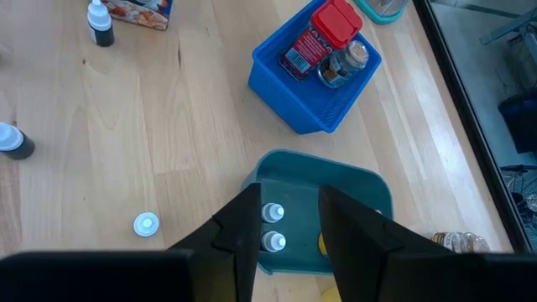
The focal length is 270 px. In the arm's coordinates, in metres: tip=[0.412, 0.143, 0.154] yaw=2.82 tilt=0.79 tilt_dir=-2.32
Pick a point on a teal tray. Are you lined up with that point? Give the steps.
Teal tray: pixel (291, 172)
Spot straight below the gripper: (209, 224)
Error right in the image ≈ 0.077 m
Error up in the image ≈ 0.054 m
Image right, in the arm's axes = (cos(yaw), sin(yaw)) = (cos(2.82), sin(2.82)) = (-0.949, 0.316)
Image up, in the arm's axes = (-sin(yaw), cos(yaw)) = (-0.316, -0.949)
Move = error right × image right + error up × image up = 0.077 × (-0.949, 0.316) + 0.054 × (-0.316, -0.949) = (-0.090, -0.027) m
Target = tip + move = (0.412, 0.143) + (-0.090, -0.027) = (0.322, 0.116) m
Length of the move = √((-0.090)² + (-0.027)²) = 0.094 m
Lined up (within 0.02 m)? 0.094 ≥ 0.02, so no
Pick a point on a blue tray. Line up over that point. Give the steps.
Blue tray: pixel (282, 93)
Spot straight below the gripper: (209, 224)
Error right in the image ≈ 0.055 m
Error up in the image ≈ 0.128 m
Image right, in the arm's axes = (cos(yaw), sin(yaw)) = (cos(2.82), sin(2.82)) = (-0.949, 0.316)
Image up, in the arm's axes = (-sin(yaw), cos(yaw)) = (-0.316, -0.949)
Move = error right × image right + error up × image up = 0.055 × (-0.949, 0.316) + 0.128 × (-0.316, -0.949) = (-0.093, -0.104) m
Target = tip + move = (0.412, 0.143) + (-0.093, -0.104) = (0.319, 0.039) m
Length of the move = √((-0.093)² + (-0.104)²) = 0.140 m
Already lined up (within 0.02 m)? 0.140 ≥ 0.02, so no
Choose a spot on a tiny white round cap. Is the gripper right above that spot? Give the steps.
Tiny white round cap: pixel (146, 223)
Spot straight below the gripper: (209, 224)
Error right in the image ≈ -0.054 m
Error up in the image ≈ -0.004 m
Image right, in the arm's axes = (cos(yaw), sin(yaw)) = (cos(2.82), sin(2.82)) = (-0.949, 0.316)
Image up, in the arm's axes = (-sin(yaw), cos(yaw)) = (-0.316, -0.949)
Move = error right × image right + error up × image up = -0.054 × (-0.949, 0.316) + (-0.004) × (-0.316, -0.949) = (0.053, -0.013) m
Target = tip + move = (0.412, 0.143) + (0.053, -0.013) = (0.465, 0.130) m
Length of the move = √(0.053² + (-0.013)²) = 0.055 m
Lined up (within 0.02 m)? 0.055 ≥ 0.02, so no
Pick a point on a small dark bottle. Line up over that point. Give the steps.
Small dark bottle: pixel (18, 146)
Spot straight below the gripper: (209, 224)
Error right in the image ≈ -0.146 m
Error up in the image ≈ 0.046 m
Image right, in the arm's axes = (cos(yaw), sin(yaw)) = (cos(2.82), sin(2.82)) = (-0.949, 0.316)
Image up, in the arm's axes = (-sin(yaw), cos(yaw)) = (-0.316, -0.949)
Move = error right × image right + error up × image up = -0.146 × (-0.949, 0.316) + 0.046 × (-0.316, -0.949) = (0.124, -0.090) m
Target = tip + move = (0.412, 0.143) + (0.124, -0.090) = (0.536, 0.053) m
Length of the move = √(0.124² + (-0.090)²) = 0.153 m
Already lined up (within 0.02 m)? 0.153 ≥ 0.02, so no
